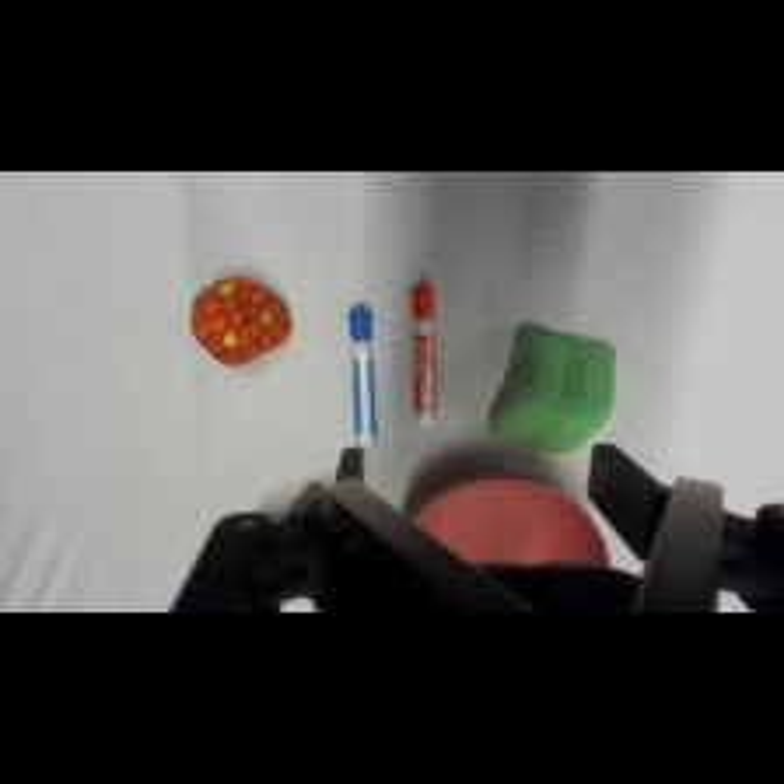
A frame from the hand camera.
Input: An arrow drawn on the photo from the block seen at (x=554, y=386) to the ball points which way horizontally, right or left?
Output: left
Input: If this image had been mistakenly mirrored left-to-right, on which side of the block seen at (x=554, y=386) would the ball appear, right or left?
Output: right
